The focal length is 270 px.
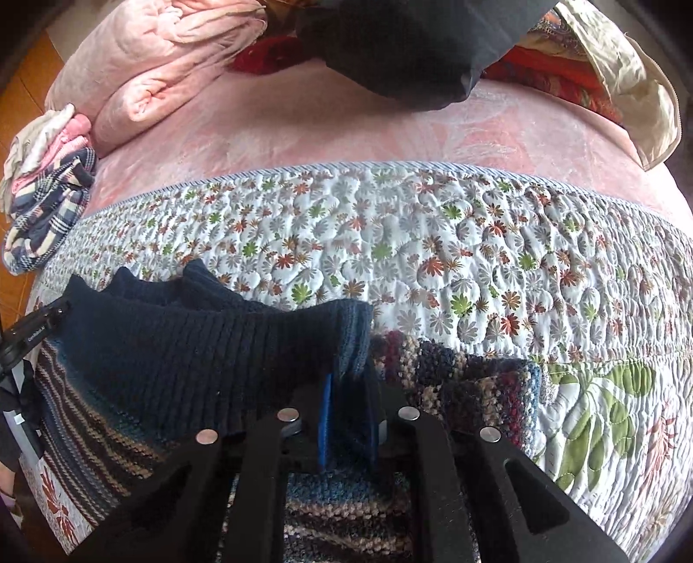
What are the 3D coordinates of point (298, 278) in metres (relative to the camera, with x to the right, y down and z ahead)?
(-0.032, -0.011, 0.176)

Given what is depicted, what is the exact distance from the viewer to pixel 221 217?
21.6 centimetres

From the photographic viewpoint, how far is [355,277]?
168 millimetres

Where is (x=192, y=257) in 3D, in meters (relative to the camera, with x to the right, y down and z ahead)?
(-0.135, -0.032, 0.203)

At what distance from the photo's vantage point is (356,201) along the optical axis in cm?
19.2

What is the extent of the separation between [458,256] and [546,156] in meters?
0.169

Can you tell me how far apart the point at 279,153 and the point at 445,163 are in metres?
0.165

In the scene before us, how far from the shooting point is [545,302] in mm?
135

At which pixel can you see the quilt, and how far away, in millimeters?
(433, 243), 166 millimeters

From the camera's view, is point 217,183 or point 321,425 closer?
point 321,425

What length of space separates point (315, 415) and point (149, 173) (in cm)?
43.5

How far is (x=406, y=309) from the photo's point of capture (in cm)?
15.4

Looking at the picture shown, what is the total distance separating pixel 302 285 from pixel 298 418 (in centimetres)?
11.1

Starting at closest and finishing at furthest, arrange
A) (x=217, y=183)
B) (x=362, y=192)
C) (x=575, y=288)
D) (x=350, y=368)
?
1. (x=350, y=368)
2. (x=575, y=288)
3. (x=362, y=192)
4. (x=217, y=183)

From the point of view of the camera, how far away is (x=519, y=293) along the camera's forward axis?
0.142 m

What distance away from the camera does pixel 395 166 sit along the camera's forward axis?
0.654 ft

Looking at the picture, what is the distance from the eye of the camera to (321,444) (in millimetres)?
64

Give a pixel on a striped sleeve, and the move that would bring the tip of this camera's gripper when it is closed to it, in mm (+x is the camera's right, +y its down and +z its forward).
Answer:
(468,381), offset (52, 2, -25)

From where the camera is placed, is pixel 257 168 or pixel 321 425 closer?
pixel 321 425
